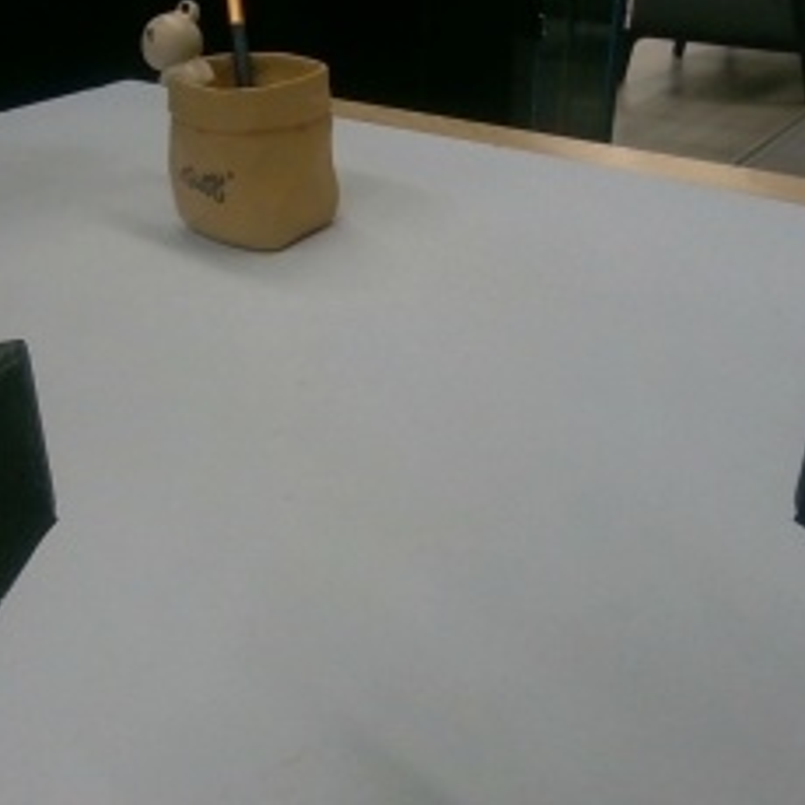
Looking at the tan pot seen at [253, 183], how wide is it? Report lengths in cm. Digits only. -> 7.7
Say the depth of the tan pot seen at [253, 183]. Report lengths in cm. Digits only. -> 35.0
